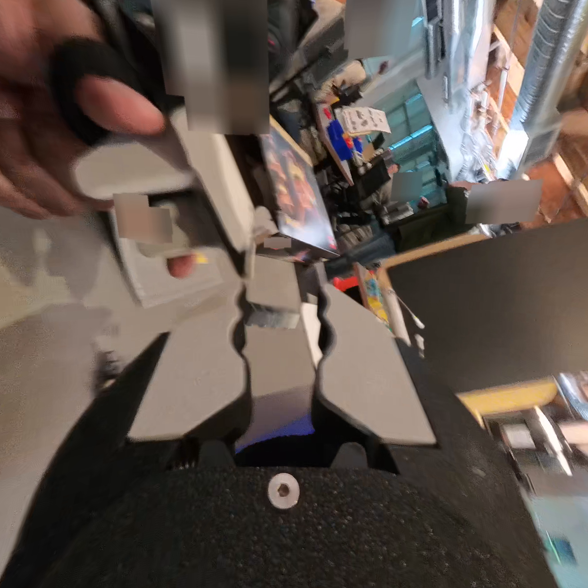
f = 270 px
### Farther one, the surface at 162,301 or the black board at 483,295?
the black board at 483,295

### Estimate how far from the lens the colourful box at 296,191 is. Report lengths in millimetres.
506 mm

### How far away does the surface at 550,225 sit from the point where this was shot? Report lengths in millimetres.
565 mm

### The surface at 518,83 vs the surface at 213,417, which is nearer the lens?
the surface at 213,417

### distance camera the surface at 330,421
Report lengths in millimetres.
70 mm

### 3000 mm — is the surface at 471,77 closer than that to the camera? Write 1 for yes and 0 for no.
0

